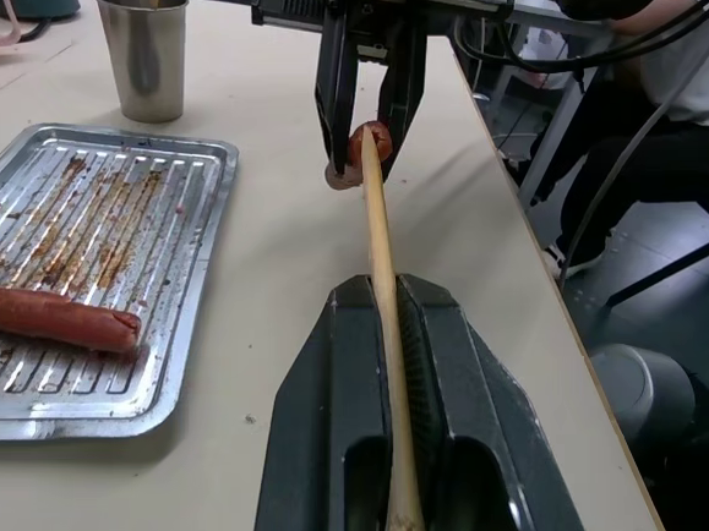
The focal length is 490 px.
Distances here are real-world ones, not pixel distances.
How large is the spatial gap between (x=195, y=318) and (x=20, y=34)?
16.29 inches

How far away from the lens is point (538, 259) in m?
0.32

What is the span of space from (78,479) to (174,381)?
4.5 centimetres

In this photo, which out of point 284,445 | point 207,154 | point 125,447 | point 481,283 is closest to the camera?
point 284,445

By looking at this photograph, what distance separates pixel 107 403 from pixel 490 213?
271mm

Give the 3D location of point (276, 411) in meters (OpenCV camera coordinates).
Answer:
(-0.011, 0.020, 0.065)

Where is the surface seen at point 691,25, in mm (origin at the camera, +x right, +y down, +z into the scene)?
(241, -173, 342)

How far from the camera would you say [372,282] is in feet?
0.32

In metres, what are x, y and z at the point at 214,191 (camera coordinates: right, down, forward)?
(-0.089, -0.047, 0.304)

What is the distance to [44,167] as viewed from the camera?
0.30 meters

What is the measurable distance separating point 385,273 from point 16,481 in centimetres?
15.6

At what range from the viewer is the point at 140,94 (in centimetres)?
35.8

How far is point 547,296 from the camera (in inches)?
11.46

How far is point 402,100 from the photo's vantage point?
0.648ft

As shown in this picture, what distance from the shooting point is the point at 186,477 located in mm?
173

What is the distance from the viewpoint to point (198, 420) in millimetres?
190

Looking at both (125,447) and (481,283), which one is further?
(481,283)

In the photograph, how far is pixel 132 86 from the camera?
354 millimetres

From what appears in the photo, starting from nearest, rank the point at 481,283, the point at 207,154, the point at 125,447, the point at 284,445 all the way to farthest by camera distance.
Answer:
the point at 284,445 → the point at 125,447 → the point at 481,283 → the point at 207,154

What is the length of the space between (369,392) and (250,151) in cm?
32.9

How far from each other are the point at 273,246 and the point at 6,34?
1.327ft

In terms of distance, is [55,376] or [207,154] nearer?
[55,376]

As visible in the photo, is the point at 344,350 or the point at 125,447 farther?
the point at 125,447
